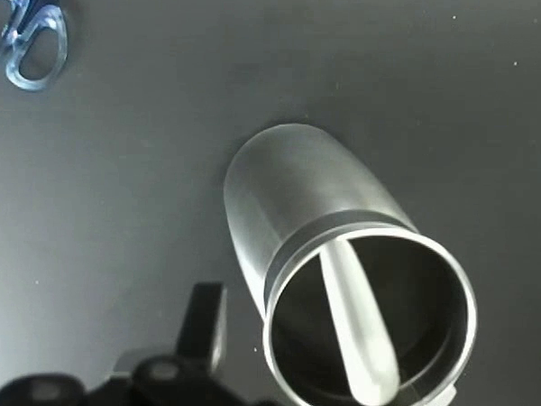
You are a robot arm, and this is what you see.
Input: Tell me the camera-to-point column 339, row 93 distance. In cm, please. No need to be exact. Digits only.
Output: 46
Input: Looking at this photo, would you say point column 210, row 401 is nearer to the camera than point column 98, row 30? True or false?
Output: true
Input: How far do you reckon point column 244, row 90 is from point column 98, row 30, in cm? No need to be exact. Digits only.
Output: 10
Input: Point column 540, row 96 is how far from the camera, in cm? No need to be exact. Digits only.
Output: 48
